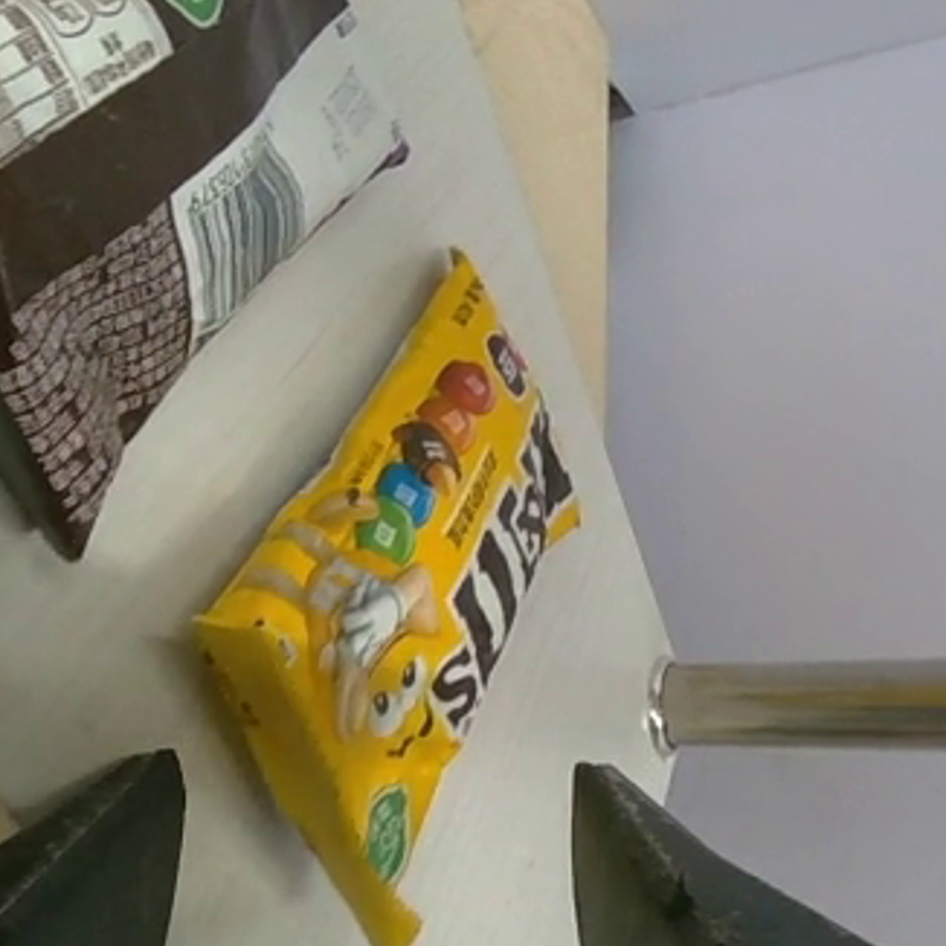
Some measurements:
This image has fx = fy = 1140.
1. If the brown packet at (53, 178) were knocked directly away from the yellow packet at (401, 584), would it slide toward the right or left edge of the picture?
left
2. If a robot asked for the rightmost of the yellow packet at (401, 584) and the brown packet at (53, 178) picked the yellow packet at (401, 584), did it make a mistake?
no
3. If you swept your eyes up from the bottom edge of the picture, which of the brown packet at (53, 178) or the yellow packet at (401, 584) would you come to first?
the yellow packet
